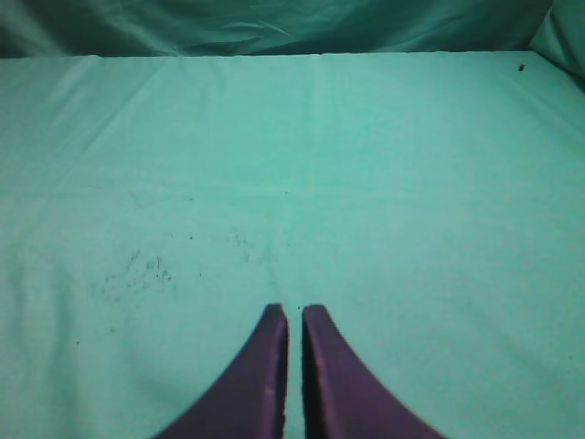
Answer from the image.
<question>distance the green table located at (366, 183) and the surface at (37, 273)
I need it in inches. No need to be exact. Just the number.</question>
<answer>11</answer>
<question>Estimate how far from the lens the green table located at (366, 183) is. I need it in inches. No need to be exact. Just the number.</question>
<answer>16</answer>
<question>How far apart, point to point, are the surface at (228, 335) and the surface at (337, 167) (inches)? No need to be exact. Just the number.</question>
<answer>8</answer>
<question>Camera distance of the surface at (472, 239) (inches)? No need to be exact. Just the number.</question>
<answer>13</answer>
